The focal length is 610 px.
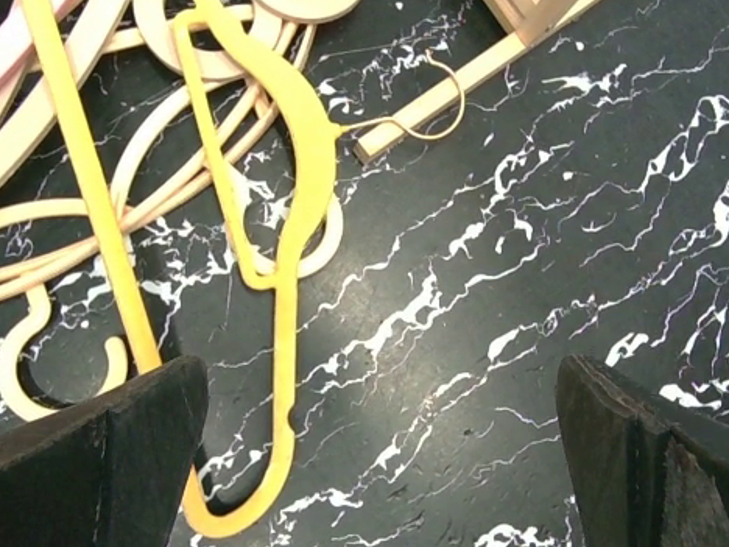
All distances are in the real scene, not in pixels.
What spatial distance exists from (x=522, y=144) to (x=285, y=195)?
15.9 centimetres

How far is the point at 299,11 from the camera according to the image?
0.354m

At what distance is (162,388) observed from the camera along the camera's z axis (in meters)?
0.125

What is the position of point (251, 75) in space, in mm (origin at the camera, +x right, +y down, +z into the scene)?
(-63, -112, 357)

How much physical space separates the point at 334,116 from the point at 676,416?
32.4 centimetres

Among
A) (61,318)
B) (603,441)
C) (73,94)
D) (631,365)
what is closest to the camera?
(603,441)

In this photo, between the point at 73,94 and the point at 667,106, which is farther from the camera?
the point at 667,106

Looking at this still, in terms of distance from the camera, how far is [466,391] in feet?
1.266

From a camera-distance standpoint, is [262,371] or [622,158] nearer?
[262,371]

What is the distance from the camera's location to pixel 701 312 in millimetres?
411

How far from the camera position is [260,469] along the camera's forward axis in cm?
36.7

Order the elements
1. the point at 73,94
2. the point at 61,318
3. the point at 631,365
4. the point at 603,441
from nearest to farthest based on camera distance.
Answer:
the point at 603,441, the point at 73,94, the point at 61,318, the point at 631,365

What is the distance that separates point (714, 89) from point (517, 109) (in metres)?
0.153

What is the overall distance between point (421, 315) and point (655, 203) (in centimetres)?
18.4

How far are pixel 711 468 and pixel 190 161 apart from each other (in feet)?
1.068

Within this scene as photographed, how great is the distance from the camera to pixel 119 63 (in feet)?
1.227

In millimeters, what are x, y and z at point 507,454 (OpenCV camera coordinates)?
(92, 117, 386)

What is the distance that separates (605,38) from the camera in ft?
1.364

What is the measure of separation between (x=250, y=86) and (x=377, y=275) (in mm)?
133

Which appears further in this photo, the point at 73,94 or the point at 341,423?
the point at 341,423

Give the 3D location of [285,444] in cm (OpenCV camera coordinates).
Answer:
(-4.5, 9.8, 35.2)

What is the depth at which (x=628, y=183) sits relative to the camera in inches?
16.16

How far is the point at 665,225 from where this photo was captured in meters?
0.412
